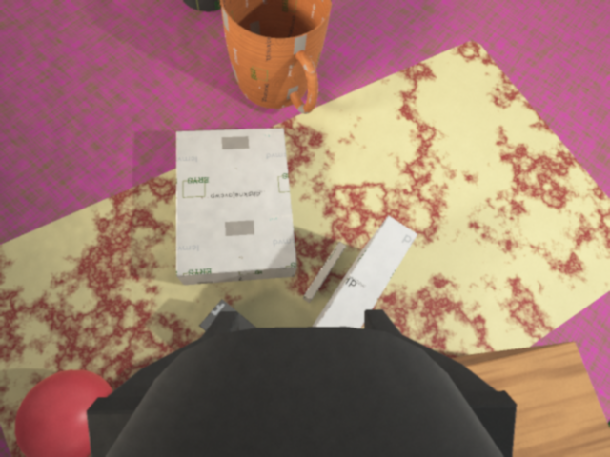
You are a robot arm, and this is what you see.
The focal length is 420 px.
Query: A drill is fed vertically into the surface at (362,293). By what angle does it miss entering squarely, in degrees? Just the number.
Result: 0
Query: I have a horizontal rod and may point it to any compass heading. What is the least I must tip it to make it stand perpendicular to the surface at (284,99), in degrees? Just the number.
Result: 11
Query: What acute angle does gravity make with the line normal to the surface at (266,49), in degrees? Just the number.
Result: 90
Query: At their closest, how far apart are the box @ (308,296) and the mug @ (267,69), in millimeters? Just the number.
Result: 132
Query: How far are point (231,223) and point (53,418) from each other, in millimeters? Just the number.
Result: 192
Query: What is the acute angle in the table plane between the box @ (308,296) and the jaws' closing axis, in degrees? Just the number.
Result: 56
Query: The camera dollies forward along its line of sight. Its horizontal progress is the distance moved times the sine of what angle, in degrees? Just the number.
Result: 21
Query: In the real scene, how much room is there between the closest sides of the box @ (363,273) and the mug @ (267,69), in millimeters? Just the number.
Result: 137
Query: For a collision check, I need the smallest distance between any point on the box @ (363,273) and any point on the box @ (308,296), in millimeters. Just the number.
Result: 14
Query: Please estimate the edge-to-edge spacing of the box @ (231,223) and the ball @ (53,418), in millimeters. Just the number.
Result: 95
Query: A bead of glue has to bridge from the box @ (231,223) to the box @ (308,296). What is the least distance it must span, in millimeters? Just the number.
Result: 18
